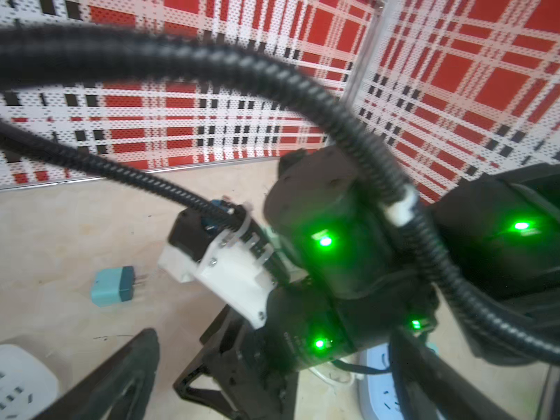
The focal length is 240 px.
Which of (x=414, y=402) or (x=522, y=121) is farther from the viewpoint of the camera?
(x=522, y=121)

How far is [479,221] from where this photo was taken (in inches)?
5.25

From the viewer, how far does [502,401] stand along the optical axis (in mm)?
360

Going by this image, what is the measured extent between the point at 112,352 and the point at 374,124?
84.7cm

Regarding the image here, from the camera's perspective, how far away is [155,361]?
0.093m

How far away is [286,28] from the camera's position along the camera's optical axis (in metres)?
0.581

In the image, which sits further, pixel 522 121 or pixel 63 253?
pixel 522 121

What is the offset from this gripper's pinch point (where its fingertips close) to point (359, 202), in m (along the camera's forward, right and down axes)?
(0.009, 0.038, -0.053)

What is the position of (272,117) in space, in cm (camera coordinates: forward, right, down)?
(73.0, -2.5, -27.0)

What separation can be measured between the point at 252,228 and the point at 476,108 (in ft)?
2.269

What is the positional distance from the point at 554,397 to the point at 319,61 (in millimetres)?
815

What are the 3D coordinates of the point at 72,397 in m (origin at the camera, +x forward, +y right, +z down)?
(0.060, -0.054, 0.045)

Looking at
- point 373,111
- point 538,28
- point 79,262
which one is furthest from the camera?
point 373,111

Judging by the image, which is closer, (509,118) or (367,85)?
(509,118)

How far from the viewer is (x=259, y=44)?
56.8cm

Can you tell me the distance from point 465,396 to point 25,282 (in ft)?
1.521

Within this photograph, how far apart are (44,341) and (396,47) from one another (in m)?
0.954

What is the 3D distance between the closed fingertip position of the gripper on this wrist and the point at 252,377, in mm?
69

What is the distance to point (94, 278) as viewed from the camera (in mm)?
336

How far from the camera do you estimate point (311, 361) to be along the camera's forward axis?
0.159 m

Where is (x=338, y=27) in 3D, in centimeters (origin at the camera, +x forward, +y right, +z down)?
(66.0, 16.4, -47.9)

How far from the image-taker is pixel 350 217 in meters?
0.103

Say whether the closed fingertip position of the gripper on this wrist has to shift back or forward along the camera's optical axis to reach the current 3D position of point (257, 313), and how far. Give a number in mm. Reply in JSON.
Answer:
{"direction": "forward", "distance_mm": 72}

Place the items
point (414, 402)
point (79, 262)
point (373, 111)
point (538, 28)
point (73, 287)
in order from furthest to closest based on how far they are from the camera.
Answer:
point (373, 111) → point (538, 28) → point (79, 262) → point (73, 287) → point (414, 402)

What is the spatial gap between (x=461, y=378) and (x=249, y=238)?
0.132 m

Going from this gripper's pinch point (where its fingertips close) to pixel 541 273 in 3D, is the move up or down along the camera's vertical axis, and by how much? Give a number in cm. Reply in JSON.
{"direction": "up", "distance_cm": 2.4}

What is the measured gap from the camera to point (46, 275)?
0.322 meters
